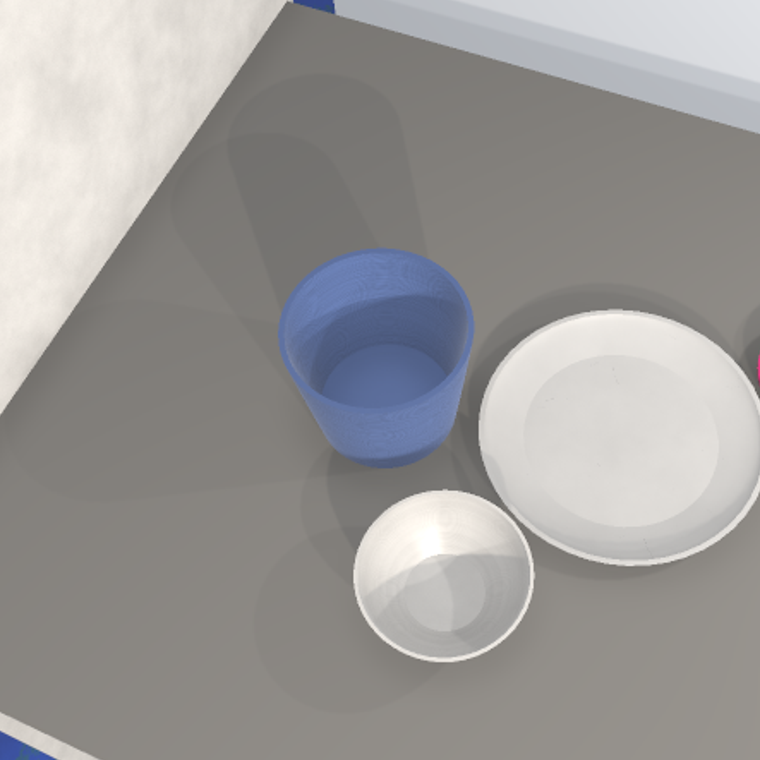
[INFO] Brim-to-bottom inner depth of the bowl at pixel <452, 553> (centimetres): 4.5
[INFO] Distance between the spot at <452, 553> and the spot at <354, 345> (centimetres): 21.0
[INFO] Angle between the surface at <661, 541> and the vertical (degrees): 71
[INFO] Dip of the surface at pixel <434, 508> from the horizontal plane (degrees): 61
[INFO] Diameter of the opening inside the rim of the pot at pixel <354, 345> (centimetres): 14.2
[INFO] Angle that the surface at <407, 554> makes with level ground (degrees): 43
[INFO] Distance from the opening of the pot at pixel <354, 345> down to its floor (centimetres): 11.6
